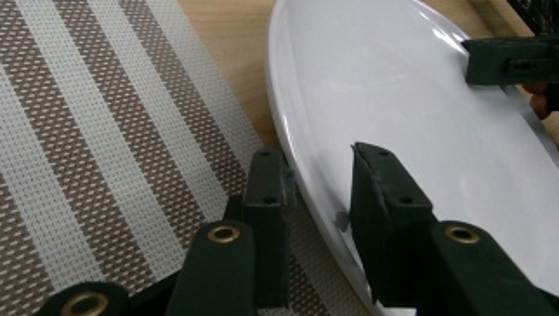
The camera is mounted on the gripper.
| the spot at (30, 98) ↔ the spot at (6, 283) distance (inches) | 2.1 |
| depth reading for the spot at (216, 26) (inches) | 6.6 |
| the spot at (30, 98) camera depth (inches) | 4.5 |
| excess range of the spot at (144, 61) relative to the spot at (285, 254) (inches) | 2.5 |
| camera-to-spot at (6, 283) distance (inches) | 3.6 |
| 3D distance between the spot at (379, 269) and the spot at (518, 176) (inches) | 7.3 |
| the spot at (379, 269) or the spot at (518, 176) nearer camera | spot at (379, 269) |
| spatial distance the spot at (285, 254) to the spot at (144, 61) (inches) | 3.9 |
